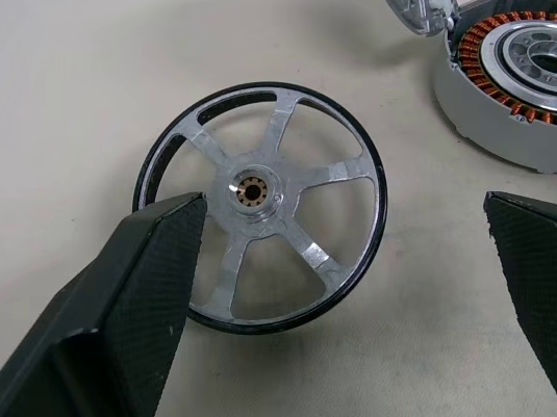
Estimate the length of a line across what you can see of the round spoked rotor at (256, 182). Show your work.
Real size ≈ 8.2 cm
Endpoints: (212, 96), (324, 312)
Size in pixels = √((324 - 212)² + (312 - 96)²) = 243 px
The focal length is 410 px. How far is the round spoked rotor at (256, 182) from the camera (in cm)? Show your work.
Distance from the camera = focal length · real size / size in pixels = 410 · 8.2 / 243 = 13.8 cm
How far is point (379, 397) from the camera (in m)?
0.118
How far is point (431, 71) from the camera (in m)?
0.192
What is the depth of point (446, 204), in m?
0.151
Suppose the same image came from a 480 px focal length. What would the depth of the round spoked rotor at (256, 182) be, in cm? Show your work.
Distance from the camera = focal length · real size / size in pixels = 480 · 8.2 / 243 = 16.2 cm
